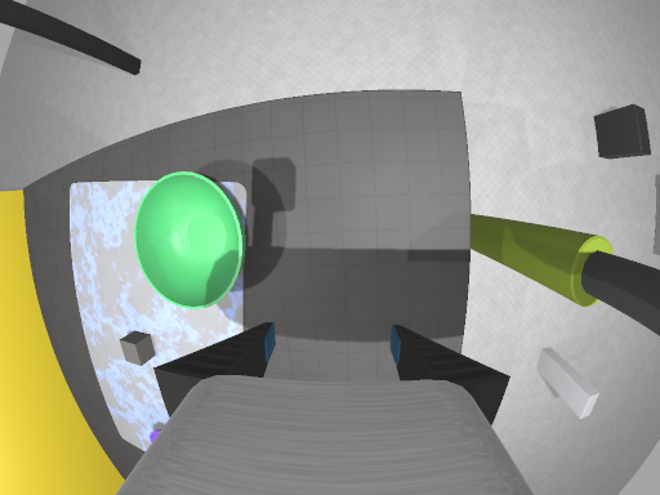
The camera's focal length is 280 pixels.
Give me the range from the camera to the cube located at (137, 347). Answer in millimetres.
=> roughly 303 millimeters
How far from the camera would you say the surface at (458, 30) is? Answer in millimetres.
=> roughly 909 millimeters
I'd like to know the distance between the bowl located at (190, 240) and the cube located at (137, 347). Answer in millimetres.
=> roughly 179 millimeters
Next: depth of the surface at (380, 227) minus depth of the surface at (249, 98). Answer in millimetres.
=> roughly -804 millimeters
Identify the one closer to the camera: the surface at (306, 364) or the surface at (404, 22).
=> the surface at (306, 364)
